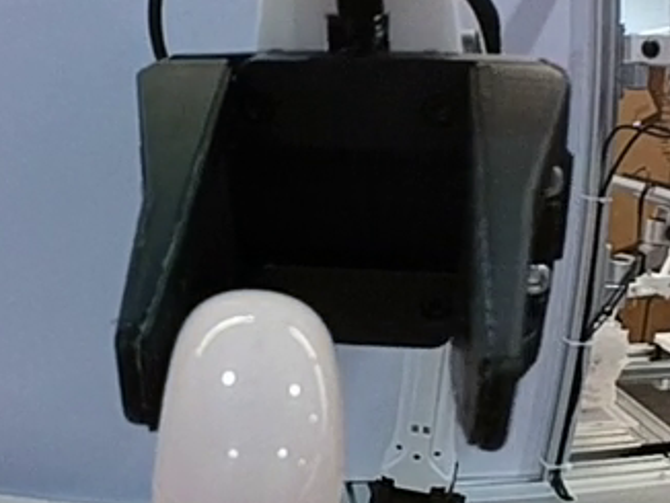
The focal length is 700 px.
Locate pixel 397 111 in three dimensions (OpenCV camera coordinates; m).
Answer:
(0.014, -0.030, 0.150)

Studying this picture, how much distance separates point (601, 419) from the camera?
1.091 m

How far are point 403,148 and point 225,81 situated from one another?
4.2 centimetres

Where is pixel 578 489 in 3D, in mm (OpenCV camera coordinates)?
(334, 319, 876)

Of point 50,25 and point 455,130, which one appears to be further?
point 50,25

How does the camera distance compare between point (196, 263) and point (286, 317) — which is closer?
point (286, 317)

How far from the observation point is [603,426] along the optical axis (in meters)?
1.074

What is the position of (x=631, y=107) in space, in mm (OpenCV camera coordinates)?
(377, -173, 818)

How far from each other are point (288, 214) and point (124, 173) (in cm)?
64.3

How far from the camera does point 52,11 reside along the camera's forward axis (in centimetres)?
71.7

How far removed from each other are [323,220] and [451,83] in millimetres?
44

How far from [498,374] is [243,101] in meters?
0.089

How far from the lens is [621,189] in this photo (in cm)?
94.2

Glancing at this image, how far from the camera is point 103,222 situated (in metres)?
0.768

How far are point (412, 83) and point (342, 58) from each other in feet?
0.052

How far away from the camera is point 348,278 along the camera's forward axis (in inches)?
6.52

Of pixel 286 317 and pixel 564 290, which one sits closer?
pixel 286 317

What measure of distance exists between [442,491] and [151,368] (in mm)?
581

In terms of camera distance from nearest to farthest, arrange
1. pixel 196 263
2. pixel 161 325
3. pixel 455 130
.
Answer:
1. pixel 161 325
2. pixel 196 263
3. pixel 455 130

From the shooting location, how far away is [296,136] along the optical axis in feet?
0.510

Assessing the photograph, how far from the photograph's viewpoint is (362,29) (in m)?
0.205

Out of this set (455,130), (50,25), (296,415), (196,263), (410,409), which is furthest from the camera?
(50,25)

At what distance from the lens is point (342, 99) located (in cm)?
15.0
